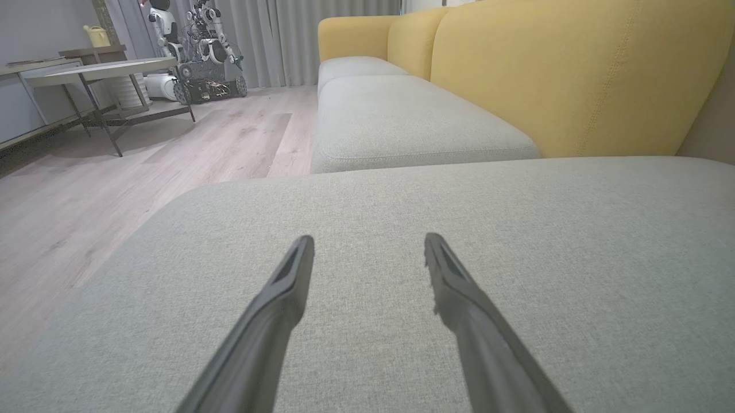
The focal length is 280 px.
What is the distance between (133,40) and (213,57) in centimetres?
102.9

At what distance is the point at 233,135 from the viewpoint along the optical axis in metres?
1.85

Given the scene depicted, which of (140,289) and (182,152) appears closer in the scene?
(140,289)

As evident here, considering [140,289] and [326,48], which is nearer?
[140,289]

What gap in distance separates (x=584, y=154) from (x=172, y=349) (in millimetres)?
824

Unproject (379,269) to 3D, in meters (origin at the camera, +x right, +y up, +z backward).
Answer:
(0.012, -0.049, -0.268)

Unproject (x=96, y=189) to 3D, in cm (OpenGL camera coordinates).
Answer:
(-126.7, 13.9, -126.1)

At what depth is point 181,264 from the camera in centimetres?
29.2

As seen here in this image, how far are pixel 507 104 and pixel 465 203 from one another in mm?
672

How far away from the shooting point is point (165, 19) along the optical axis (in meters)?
2.68

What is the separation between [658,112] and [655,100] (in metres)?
0.03

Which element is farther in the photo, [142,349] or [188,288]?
[188,288]

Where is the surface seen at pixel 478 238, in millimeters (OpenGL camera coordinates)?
(118, -21, -298)

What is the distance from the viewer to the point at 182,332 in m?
0.22

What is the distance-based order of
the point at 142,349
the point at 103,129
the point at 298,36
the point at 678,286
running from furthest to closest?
1. the point at 298,36
2. the point at 103,129
3. the point at 678,286
4. the point at 142,349

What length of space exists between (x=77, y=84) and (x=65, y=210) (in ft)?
4.87

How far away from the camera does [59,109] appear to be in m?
1.77

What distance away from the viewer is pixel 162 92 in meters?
2.80

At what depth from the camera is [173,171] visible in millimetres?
1389

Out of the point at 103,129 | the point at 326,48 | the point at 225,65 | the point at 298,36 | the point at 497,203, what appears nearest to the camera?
the point at 497,203

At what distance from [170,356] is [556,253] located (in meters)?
0.35

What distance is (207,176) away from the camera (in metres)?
1.33

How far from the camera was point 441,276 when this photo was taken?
0.278ft
